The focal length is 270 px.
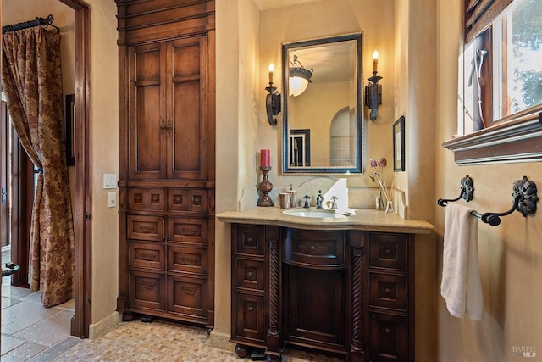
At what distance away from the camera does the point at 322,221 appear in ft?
5.28

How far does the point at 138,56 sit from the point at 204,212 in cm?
149

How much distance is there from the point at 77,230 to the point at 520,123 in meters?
2.67

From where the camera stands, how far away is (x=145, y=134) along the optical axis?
7.77 ft

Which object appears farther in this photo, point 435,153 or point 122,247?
point 122,247

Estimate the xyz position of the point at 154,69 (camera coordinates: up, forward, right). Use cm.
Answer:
(96, 233, -101)

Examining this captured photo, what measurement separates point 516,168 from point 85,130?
260cm

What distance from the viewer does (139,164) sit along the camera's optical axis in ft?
7.82

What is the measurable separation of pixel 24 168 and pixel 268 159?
2.78 m

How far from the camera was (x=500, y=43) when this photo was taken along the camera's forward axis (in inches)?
40.8

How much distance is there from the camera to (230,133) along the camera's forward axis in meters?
2.03

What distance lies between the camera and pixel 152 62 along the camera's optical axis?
7.64ft

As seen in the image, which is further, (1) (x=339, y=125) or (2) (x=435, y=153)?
(1) (x=339, y=125)

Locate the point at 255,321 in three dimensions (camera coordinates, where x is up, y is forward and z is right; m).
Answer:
(-0.97, 1.87, -0.11)

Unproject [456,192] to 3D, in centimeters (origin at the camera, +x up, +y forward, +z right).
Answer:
(-5, 134, 92)

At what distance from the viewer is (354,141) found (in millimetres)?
2186

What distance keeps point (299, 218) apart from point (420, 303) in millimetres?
888

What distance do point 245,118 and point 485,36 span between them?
1493 millimetres

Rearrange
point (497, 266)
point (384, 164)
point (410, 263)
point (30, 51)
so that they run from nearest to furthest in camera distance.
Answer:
point (497, 266), point (410, 263), point (384, 164), point (30, 51)

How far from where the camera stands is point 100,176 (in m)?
2.21

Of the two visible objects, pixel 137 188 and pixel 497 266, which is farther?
pixel 137 188

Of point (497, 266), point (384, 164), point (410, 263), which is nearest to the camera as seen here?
point (497, 266)

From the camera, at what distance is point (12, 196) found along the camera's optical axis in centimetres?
302
